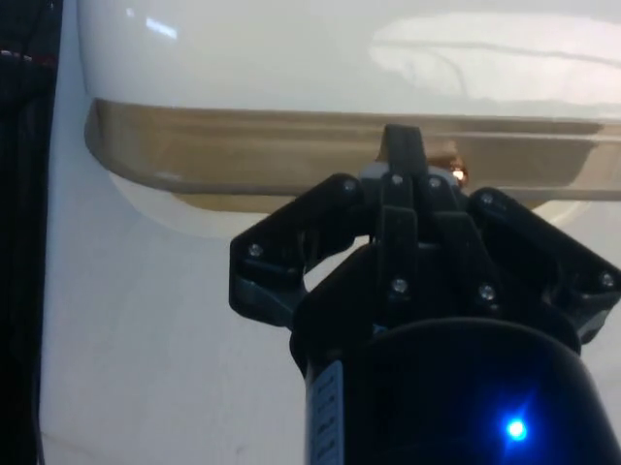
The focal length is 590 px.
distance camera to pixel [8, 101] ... 1098 millimeters
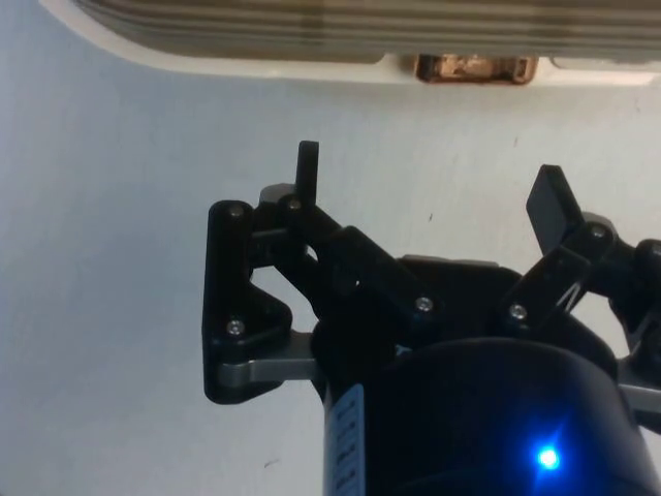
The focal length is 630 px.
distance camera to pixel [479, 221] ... 419 millimeters
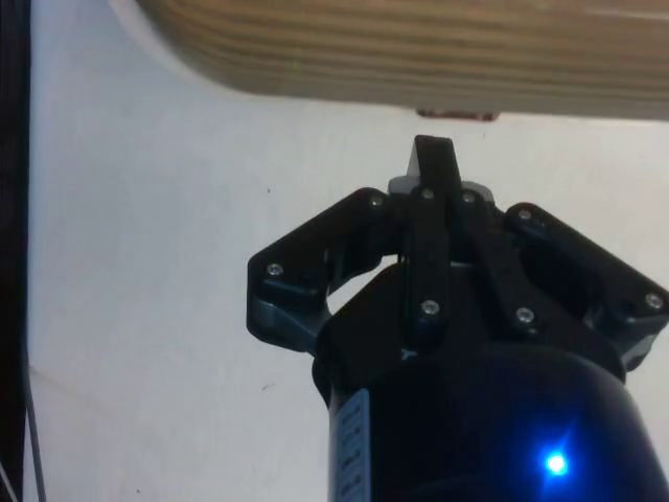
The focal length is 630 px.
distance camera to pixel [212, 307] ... 574 millimeters
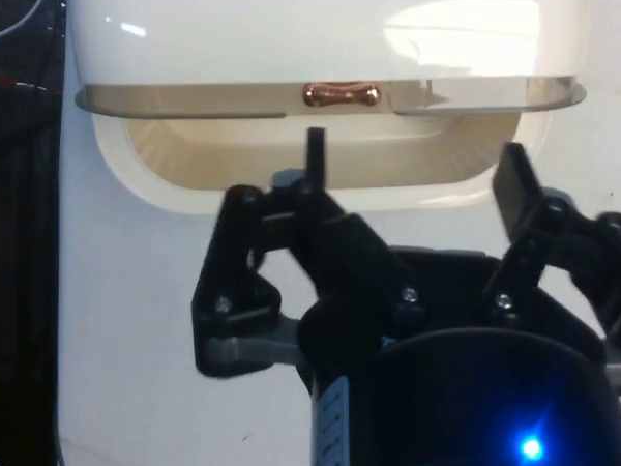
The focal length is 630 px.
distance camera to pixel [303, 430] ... 768 millimeters
